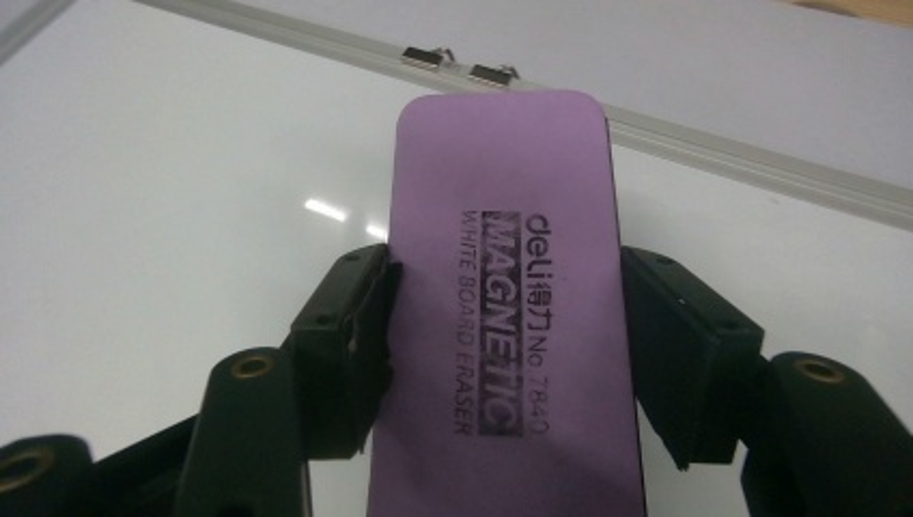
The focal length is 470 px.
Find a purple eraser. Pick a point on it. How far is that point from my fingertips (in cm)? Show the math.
Where the fingertips would meet: pixel (492, 285), depth ≈ 11.2 cm
Purple eraser: pixel (504, 429), depth ≈ 7.9 cm
Ahead = object depth - fingertip depth = 7.9 - 11.2 = -3.3 cm
Right of the fingertips ≈ 0.0 cm
Down from the fingertips ≈ 2.3 cm
Straight-line distance = sqrt(ahead^2 + right^2 + down^2) = sqrt((-3.3)^2 + 0.0^2 + 2.3^2) = 4.0 cm
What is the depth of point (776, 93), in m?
0.206
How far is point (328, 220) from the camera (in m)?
0.183
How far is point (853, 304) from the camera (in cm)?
15.6
